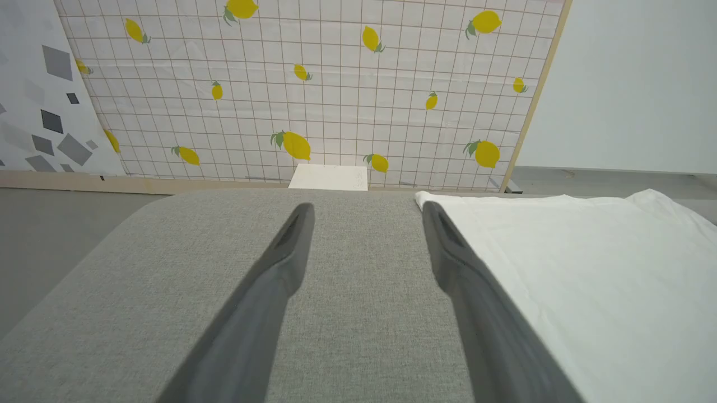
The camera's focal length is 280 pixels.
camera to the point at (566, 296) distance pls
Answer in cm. Maybe 22.3 cm.
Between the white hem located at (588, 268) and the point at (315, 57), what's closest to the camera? Pretty sure it's the white hem located at (588, 268).
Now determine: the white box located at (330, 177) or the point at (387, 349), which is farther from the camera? My answer is the white box located at (330, 177).
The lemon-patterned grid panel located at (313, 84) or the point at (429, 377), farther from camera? The farther one is the lemon-patterned grid panel located at (313, 84).
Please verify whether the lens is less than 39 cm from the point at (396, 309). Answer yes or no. Yes.
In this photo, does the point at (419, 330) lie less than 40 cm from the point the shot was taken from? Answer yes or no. Yes.
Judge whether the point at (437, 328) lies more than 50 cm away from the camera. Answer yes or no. No.
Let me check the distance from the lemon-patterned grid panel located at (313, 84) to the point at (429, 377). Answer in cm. That's roughly 72.6 cm.
